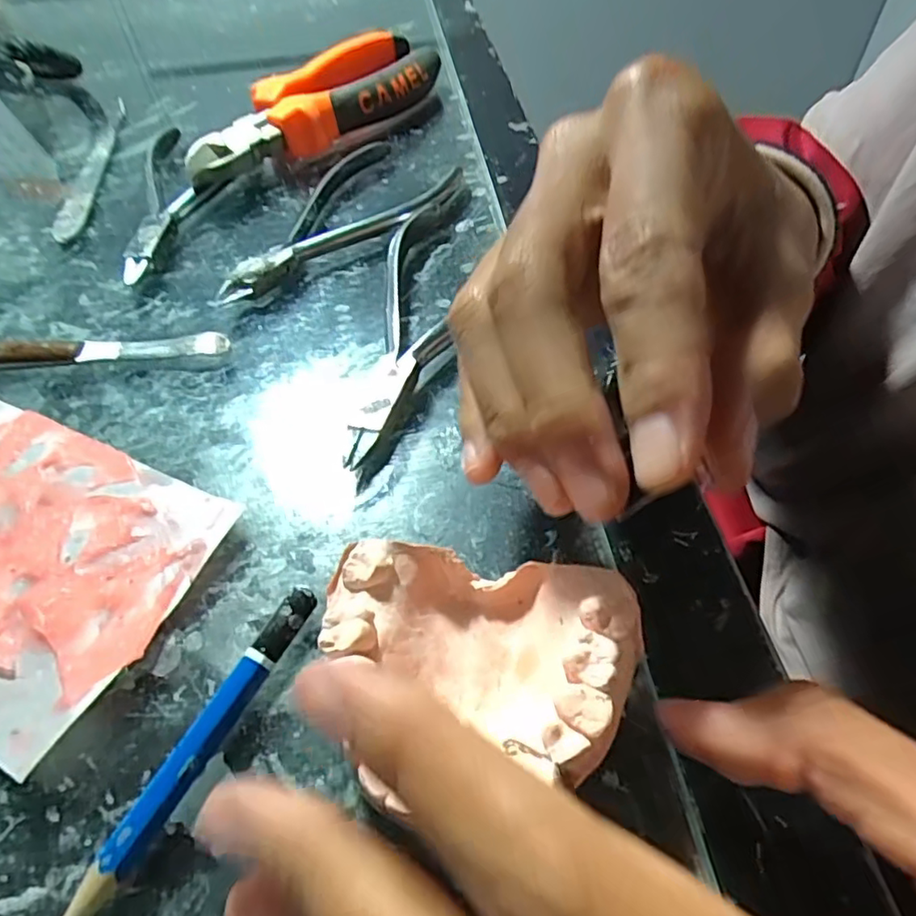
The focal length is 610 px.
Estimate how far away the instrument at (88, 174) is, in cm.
29.6
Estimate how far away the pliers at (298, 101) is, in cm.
29.8
